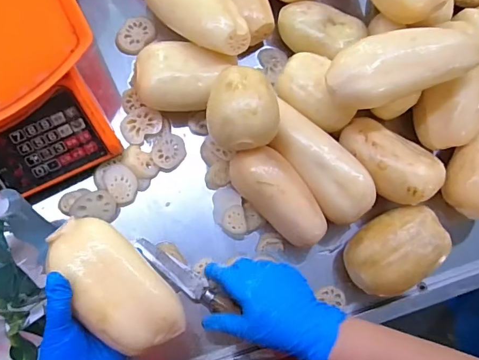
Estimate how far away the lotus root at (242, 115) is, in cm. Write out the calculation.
Edges: (242, 66), (242, 151)
Real size: about 9.6 cm
Size in pixels = 151 - 66 = 85 px
Focal length: about 420 px
Depth = focal length * real size / size in pixels = 420 * 9.6 / 85 = 47.4 cm
